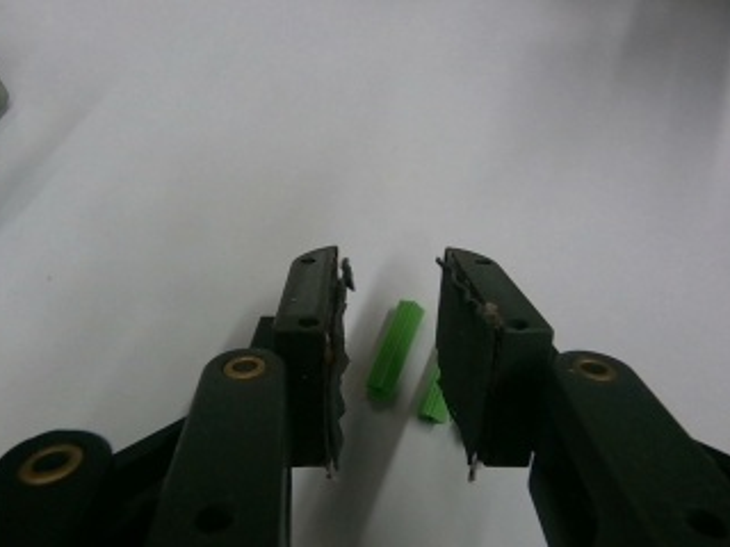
What's the depth to the small green plastic peg at [393, 349]?
a: 11.8 centimeters
b: 3.9 centimeters
c: 2.3 centimeters
d: 6.8 centimeters
a
Is the spot at pixel [717, 361] set back farther from the camera than the spot at pixel [359, 472]?
a: No
b: Yes
b
Of the spot at pixel [646, 117] and the spot at pixel [30, 395], which sits deeper in the scene?
a: the spot at pixel [646, 117]
b: the spot at pixel [30, 395]
a
what depth is the spot at pixel [576, 288] at
a: 6.9 centimeters
b: 13.9 centimeters
c: 3.4 centimeters
d: 28.1 centimeters
b
